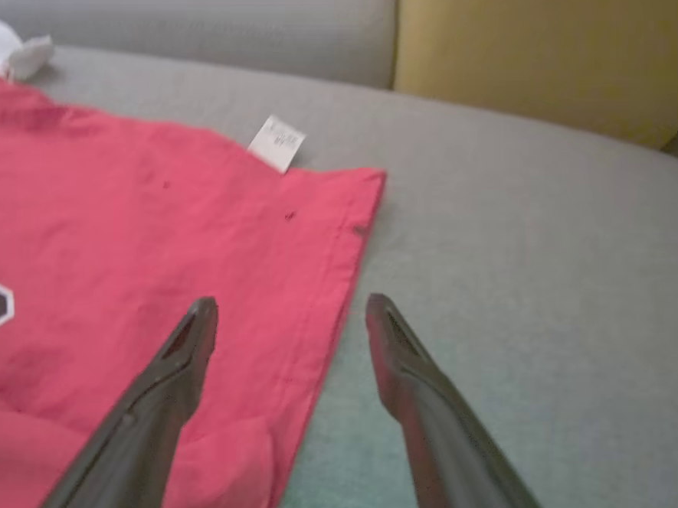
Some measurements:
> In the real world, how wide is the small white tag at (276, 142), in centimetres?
2.6 centimetres
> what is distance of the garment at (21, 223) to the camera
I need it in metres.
Roughly 0.196 metres.
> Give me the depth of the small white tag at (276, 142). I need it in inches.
Somewhere near 9.2 inches.
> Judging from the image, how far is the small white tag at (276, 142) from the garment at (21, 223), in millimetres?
roughly 148 millimetres
